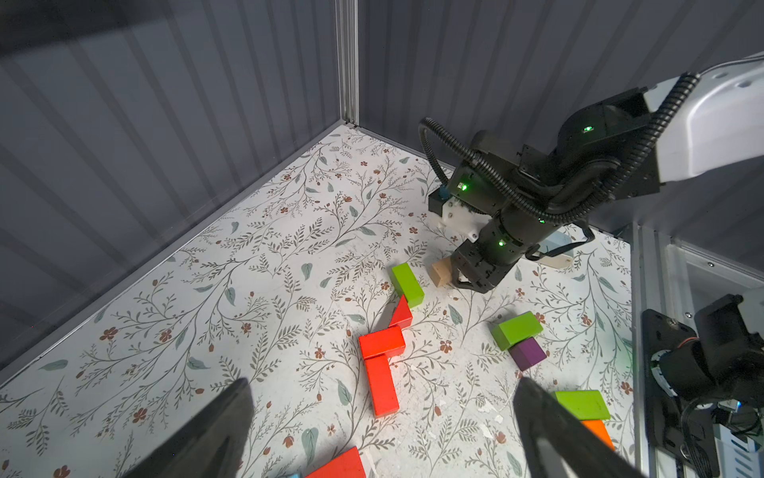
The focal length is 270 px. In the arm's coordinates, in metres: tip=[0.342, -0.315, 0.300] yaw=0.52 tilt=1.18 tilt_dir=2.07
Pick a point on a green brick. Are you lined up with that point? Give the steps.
Green brick: pixel (407, 286)
Going straight down, the gripper lands at: (369, 456)
Offset right in the picture ≈ 0.052 m
Offset up in the picture ≈ 0.194 m
Picture right, in the arm's axes = (cos(yaw), sin(yaw)) = (cos(0.52), sin(0.52)) = (0.868, 0.497)
Picture up, in the arm's axes = (-sin(yaw), cos(yaw)) = (-0.497, 0.868)
Move = offset right × picture right + offset up × picture up = 0.052 × (0.868, 0.497) + 0.194 × (-0.497, 0.868) = (-0.051, 0.194) m
Goal = tip + move = (0.342, -0.315) + (-0.051, 0.194) = (0.291, -0.121) m
Distance to move = √((-0.051)² + 0.194²) = 0.201 m
Lined up (within 0.02 m)? 0.201 ≥ 0.02, so no
